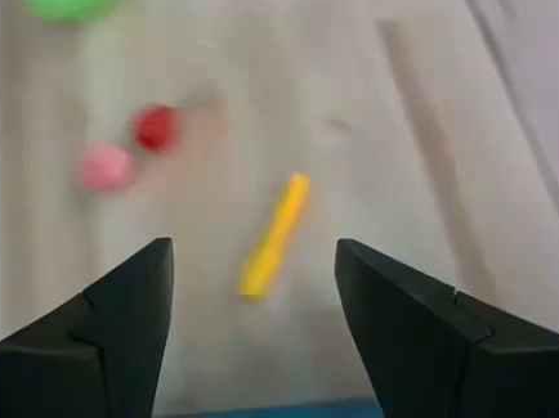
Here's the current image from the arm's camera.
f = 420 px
| the yellow stick located at (274,234) axial distance ahead of gripper | 8.5 centimetres |
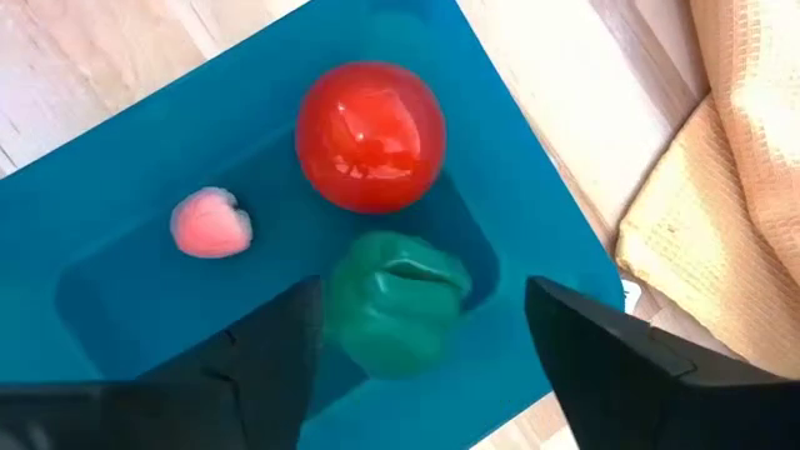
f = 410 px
| the red ball located at (370,135) axial distance ahead of gripper | 3.3 centimetres |
